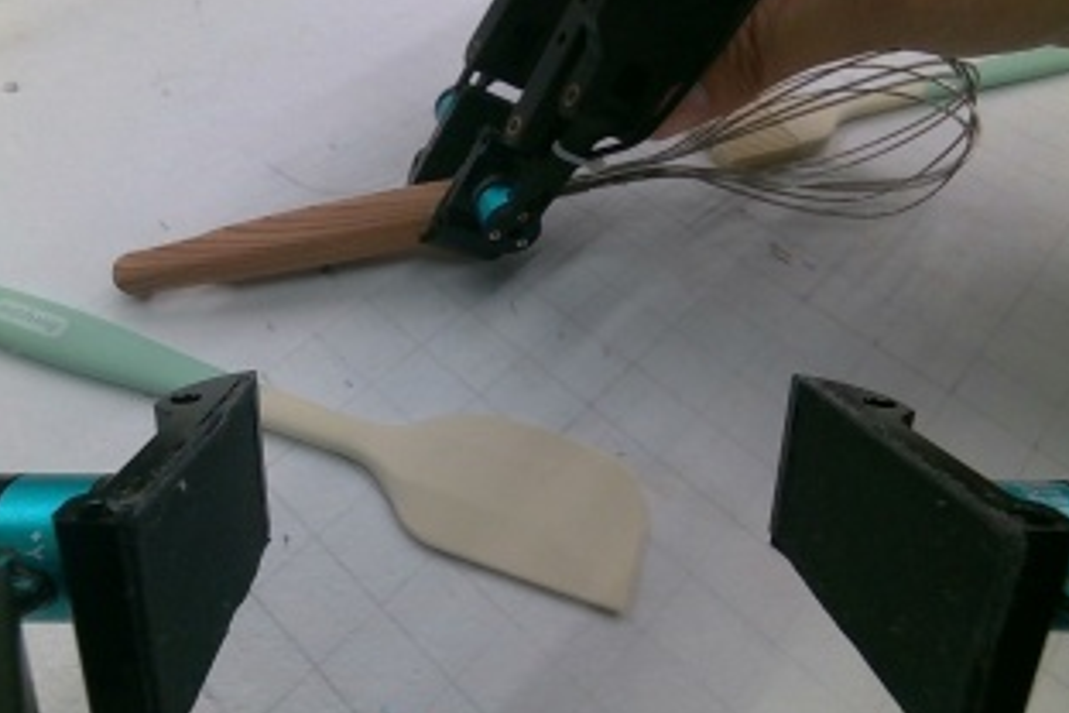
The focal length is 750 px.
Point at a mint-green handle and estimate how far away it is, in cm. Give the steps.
Location: (11, 320)
Endpoints: (63, 369), (82, 314)
Size in the image = √((82 - 63)² + (369 - 314)²) = 58 px
Actual size ≈ 1.6 cm
Depth = focal length · actual size / size in the image = 750 · 1.6 / 58 = 20.7 cm
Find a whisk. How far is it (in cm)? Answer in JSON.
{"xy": [875, 173], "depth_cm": 26.4}
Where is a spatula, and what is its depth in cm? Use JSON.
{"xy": [515, 498], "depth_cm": 18.8}
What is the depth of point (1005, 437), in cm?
20.5
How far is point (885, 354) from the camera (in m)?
0.219
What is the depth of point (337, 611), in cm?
17.3
